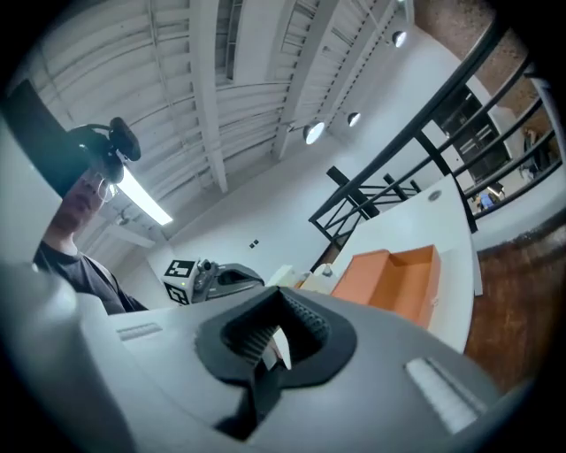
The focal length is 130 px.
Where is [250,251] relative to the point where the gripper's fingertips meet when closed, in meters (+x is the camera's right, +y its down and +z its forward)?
(-0.644, 0.555, 2.592)

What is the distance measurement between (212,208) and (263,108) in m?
2.51

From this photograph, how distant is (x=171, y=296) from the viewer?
191 millimetres

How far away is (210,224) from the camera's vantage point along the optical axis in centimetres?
276.9

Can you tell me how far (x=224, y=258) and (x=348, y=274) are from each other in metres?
2.63

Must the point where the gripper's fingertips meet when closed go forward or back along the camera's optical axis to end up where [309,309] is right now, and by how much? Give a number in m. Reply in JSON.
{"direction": "back", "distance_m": 0.035}

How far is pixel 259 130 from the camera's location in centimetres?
279.1

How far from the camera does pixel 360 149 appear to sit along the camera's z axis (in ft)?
12.69

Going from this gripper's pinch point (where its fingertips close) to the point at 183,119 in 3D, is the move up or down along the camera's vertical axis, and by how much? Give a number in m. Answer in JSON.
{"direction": "up", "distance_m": 1.654}

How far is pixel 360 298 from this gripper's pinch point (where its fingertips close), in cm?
28.5

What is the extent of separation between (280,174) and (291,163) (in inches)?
22.70

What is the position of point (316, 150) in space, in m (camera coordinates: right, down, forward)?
(1.131, -2.375, 4.038)

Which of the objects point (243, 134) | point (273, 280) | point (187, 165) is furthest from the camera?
point (243, 134)

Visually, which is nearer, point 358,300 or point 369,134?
point 358,300

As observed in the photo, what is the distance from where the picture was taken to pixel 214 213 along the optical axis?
2.88 metres

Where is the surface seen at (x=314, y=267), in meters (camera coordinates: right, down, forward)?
(0.699, 0.976, 2.752)

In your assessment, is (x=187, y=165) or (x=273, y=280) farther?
(x=187, y=165)

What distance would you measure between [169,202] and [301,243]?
304.9cm

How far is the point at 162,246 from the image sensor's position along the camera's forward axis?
2.26 metres

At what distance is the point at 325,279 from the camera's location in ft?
1.62

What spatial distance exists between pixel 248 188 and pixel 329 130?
3727 millimetres

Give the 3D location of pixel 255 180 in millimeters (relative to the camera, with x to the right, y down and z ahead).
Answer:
(-704, -1114, 3369)

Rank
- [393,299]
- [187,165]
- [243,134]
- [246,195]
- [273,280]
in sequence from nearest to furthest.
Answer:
[393,299] < [273,280] < [187,165] < [243,134] < [246,195]

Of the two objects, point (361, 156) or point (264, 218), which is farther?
point (361, 156)

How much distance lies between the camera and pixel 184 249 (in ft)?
8.04

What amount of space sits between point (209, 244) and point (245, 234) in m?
0.80

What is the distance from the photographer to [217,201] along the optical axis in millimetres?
3001
